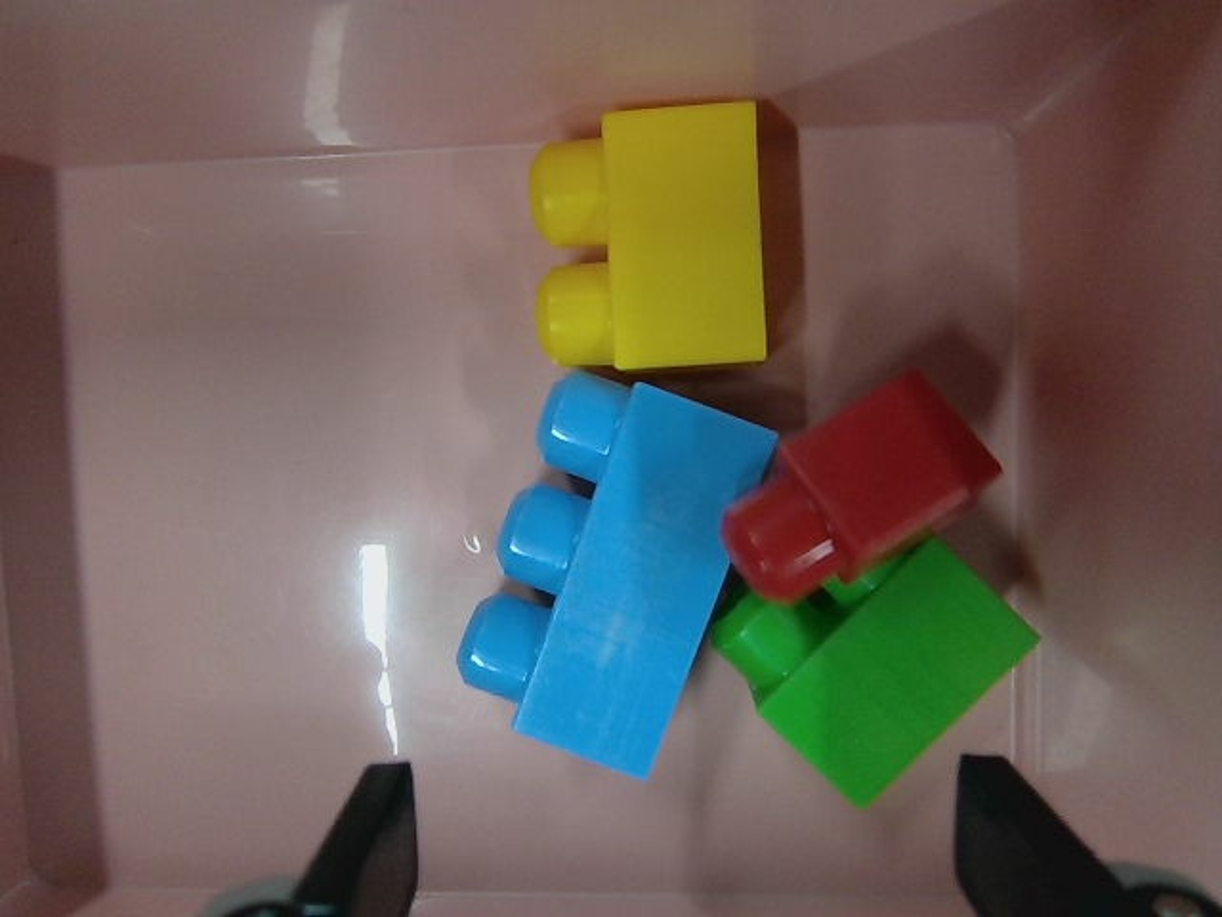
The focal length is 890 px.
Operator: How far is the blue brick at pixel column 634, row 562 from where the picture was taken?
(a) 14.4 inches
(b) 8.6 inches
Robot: (b) 8.6 inches
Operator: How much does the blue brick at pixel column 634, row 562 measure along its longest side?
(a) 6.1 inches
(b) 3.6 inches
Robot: (b) 3.6 inches
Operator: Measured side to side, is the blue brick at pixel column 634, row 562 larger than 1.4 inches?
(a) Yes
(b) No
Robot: (a) Yes
